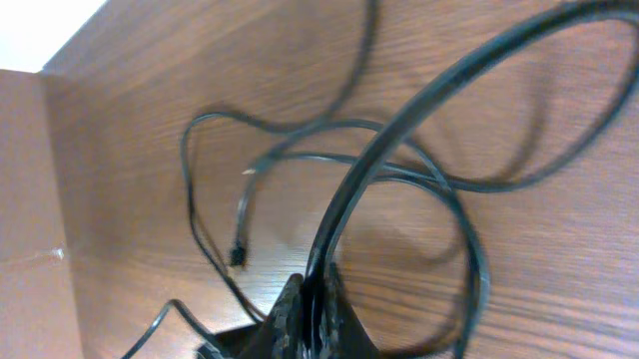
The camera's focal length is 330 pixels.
I need the depth offset of pixel (368, 326) relative to pixel (622, 24), please.
A. 0.193 m
B. 0.342 m
C. 0.109 m
Answer: C
Report the depth value at pixel (494, 96).
A. 0.196 m
B. 0.108 m
Answer: A
Please compare pixel (252, 36) and pixel (148, 161) and say which is nearer to the camera.
A. pixel (148, 161)
B. pixel (252, 36)
Answer: B
Estimate the camera's range to pixel (206, 45).
A. 0.364 m
B. 2.606 m
C. 0.701 m
D. 1.352 m
Answer: A
What is the depth value of pixel (395, 203)?
A. 0.129 m
B. 0.068 m
C. 0.242 m
Answer: C
